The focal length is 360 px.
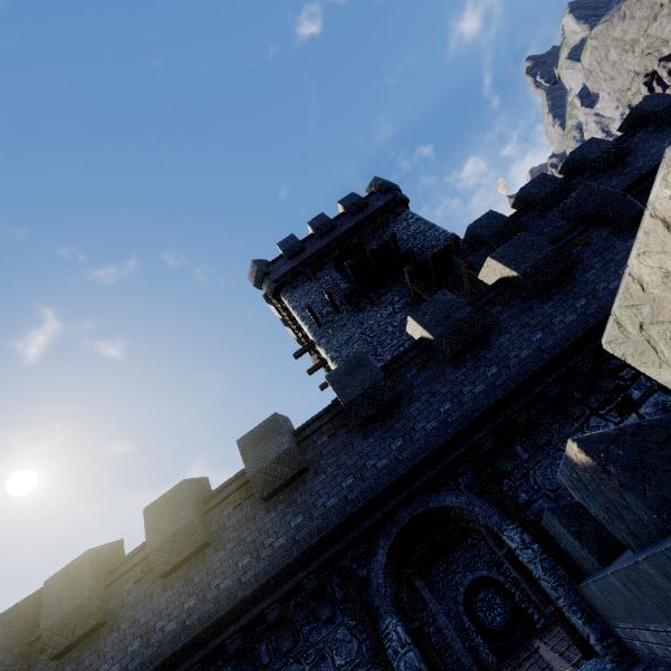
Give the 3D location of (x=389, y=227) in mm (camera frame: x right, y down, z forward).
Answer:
(3348, -6715, 22169)

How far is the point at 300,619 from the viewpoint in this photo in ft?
25.2

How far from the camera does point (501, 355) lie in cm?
905

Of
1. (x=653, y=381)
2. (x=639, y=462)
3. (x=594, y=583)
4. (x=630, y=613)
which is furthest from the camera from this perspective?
(x=653, y=381)

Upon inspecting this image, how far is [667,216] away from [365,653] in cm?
871

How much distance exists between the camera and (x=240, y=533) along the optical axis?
8.81m

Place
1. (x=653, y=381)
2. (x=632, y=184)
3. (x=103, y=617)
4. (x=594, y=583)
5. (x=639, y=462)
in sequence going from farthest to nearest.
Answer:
(x=632, y=184) → (x=103, y=617) → (x=653, y=381) → (x=594, y=583) → (x=639, y=462)

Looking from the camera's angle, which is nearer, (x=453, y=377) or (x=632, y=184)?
(x=453, y=377)

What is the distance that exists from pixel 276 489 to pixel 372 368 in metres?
3.90

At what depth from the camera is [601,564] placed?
5.05 meters

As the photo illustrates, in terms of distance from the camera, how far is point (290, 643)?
7331 mm

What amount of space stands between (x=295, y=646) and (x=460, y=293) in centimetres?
1471

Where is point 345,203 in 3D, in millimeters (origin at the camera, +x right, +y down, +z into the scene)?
(692, -8763, 23861)

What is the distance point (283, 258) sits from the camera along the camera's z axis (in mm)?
23633

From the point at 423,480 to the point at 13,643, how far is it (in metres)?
11.0

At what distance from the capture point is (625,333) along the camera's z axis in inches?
79.5

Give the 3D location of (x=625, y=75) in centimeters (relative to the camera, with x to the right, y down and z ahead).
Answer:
(6430, -5753, 7800)

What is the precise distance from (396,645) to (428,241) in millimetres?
18027

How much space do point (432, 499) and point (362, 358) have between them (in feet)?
12.8

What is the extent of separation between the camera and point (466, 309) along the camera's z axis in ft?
31.7

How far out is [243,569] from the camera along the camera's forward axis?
8.26 meters

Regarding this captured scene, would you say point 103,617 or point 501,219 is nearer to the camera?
point 103,617

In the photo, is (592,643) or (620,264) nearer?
(592,643)
